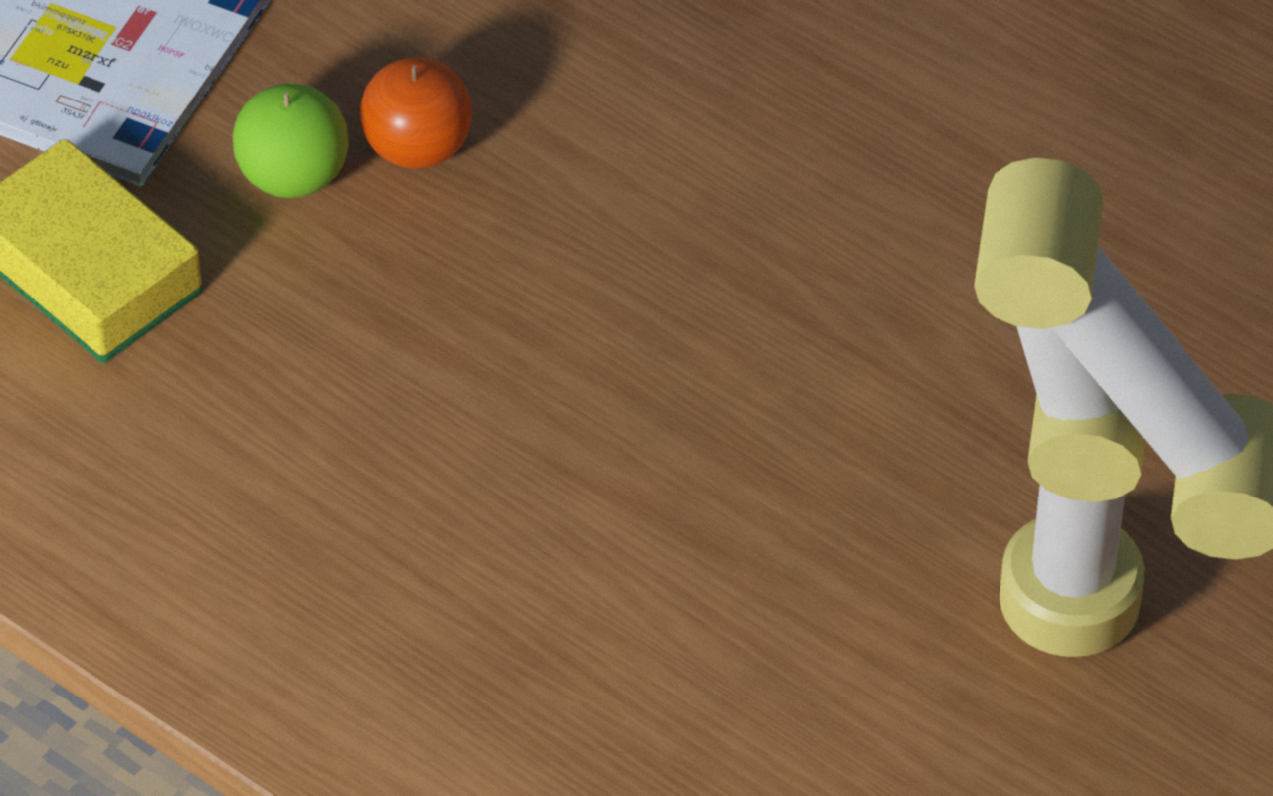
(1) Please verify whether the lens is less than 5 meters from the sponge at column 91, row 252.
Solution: yes
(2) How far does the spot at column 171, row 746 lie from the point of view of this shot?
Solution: 2.66 meters
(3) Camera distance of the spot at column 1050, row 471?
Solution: 2.56 meters
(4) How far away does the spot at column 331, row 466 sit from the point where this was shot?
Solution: 2.75 meters
